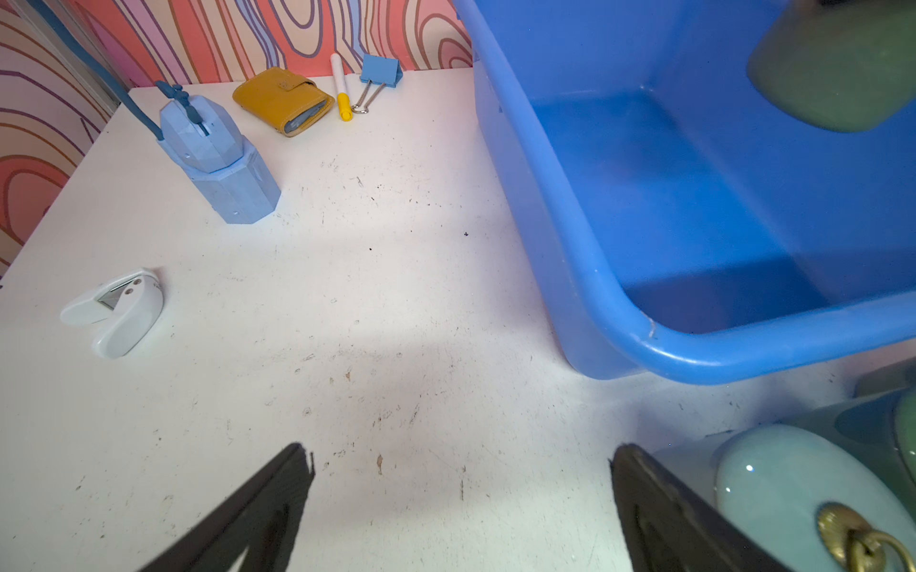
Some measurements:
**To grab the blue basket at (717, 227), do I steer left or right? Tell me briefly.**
For the blue basket, it's right.

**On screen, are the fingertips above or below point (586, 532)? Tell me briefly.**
The fingertips appear above point (586, 532) in the photo.

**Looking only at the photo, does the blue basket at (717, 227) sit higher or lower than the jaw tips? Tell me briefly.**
The blue basket at (717, 227) is higher in the photo.

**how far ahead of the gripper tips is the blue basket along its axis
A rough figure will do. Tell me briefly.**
That'd be 0.24 m.

